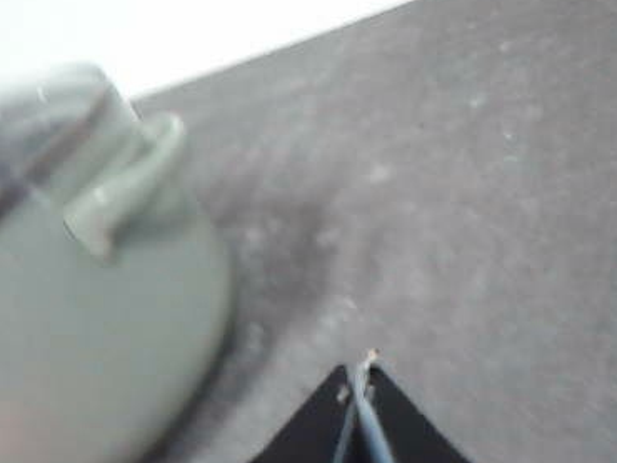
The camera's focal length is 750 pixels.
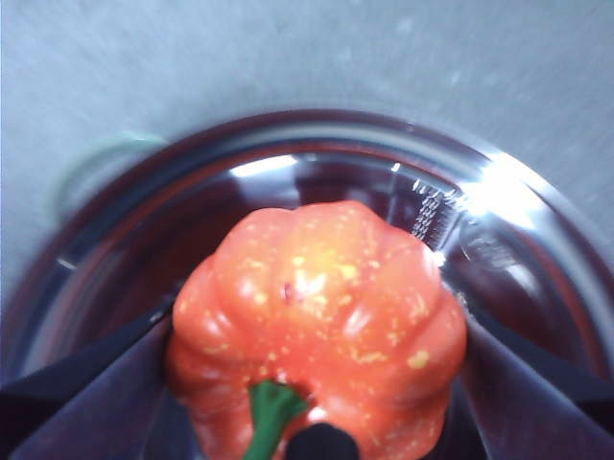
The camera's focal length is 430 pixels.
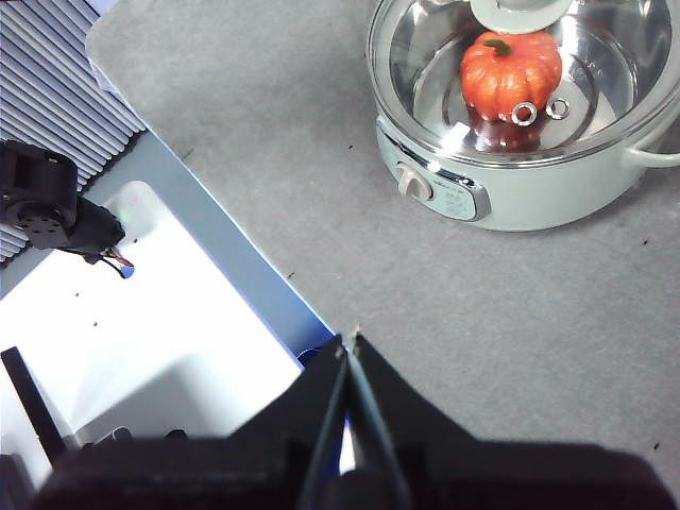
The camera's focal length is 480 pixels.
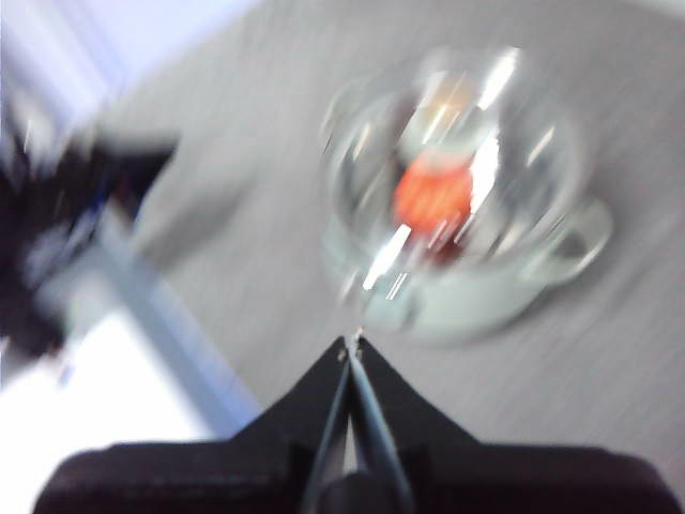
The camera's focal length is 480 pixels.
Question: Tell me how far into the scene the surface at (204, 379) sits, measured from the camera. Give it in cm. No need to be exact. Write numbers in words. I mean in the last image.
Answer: Fifty-two centimetres.

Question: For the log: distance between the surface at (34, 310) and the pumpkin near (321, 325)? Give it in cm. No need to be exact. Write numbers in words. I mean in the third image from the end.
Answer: Thirteen centimetres.

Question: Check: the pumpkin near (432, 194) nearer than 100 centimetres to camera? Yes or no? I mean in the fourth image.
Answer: Yes.

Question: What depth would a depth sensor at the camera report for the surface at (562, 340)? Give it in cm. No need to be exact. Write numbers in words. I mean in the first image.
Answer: Twenty-nine centimetres.

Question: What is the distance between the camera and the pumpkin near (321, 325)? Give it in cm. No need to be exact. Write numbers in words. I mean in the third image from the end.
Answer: Nine centimetres.

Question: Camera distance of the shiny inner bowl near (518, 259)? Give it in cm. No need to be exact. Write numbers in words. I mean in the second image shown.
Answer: Nineteen centimetres.

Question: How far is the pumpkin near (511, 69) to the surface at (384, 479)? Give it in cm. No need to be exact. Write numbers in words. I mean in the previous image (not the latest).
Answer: Thirty-eight centimetres.

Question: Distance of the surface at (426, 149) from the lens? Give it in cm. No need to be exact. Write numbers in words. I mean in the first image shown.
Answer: Forty-eight centimetres.

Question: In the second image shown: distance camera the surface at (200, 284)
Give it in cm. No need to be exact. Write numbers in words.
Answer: Eleven centimetres.

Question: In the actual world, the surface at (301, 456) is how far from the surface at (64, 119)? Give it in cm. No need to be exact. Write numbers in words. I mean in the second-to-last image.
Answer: One hundred sixty-six centimetres.

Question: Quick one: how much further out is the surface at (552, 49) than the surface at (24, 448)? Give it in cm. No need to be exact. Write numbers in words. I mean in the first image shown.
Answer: Twenty-two centimetres.

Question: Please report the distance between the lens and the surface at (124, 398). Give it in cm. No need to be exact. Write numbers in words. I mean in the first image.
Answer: Thirty-one centimetres.

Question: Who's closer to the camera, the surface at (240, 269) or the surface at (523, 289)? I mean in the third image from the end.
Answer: The surface at (240, 269).

